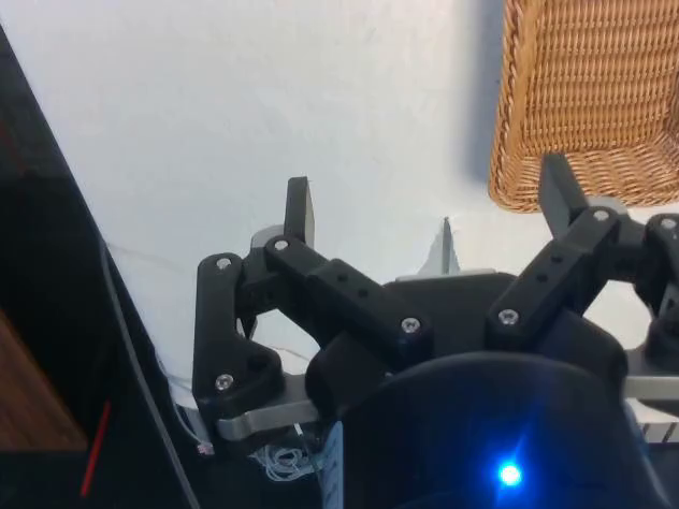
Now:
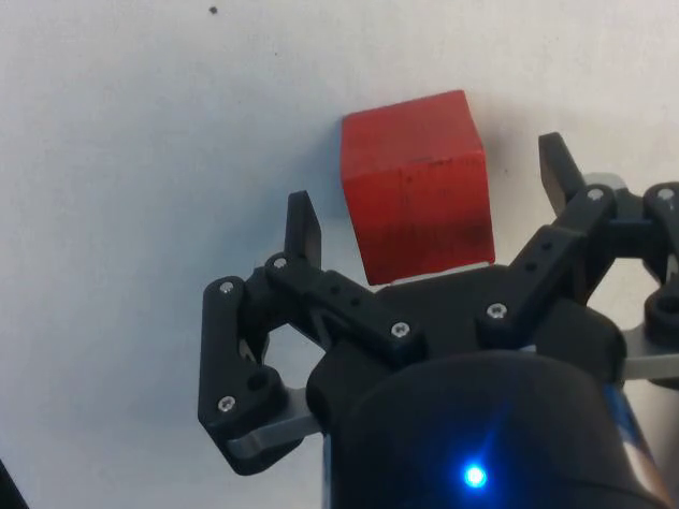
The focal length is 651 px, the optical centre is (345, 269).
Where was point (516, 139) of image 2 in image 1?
out of view
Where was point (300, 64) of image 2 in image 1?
out of view
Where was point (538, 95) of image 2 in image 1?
out of view
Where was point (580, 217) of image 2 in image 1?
moved
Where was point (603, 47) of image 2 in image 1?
out of view
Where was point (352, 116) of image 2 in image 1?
out of view
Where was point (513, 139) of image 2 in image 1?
out of view
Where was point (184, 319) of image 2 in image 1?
out of view
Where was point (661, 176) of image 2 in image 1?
out of view
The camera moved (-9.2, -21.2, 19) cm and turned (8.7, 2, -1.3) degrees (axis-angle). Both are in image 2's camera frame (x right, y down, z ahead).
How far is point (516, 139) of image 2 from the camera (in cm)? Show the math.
Match in image 1: out of view, so can't triangulate
Estimated depth ≈ 26.5 cm
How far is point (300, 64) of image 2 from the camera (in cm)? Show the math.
Match in image 1: out of view, so can't triangulate
Estimated depth ≈ 24.7 cm
